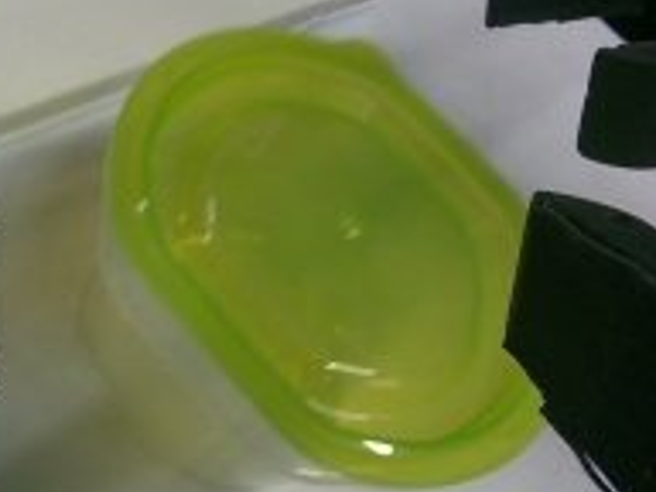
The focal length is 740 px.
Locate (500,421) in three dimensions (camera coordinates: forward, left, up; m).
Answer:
(0.148, -0.031, -0.033)

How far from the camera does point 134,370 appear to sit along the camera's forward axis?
177mm

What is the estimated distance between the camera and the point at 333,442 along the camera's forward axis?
4.81 inches

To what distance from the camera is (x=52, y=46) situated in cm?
19.9

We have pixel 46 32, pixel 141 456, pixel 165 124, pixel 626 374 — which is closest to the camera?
pixel 626 374

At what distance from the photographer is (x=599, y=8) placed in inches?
8.31

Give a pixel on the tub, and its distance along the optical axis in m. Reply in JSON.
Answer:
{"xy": [316, 247], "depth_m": 0.152}

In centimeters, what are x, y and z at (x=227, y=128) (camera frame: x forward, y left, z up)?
(15.4, 2.1, 2.5)

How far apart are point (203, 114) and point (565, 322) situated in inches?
3.32

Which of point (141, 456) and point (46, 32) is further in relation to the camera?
point (46, 32)

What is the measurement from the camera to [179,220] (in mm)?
134

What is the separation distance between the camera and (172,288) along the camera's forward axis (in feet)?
0.394

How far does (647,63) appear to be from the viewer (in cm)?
14.1

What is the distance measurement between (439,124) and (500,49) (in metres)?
0.207

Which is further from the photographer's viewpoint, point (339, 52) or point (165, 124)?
point (339, 52)

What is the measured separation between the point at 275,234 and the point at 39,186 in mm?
80

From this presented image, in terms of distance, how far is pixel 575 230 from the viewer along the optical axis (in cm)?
9.6
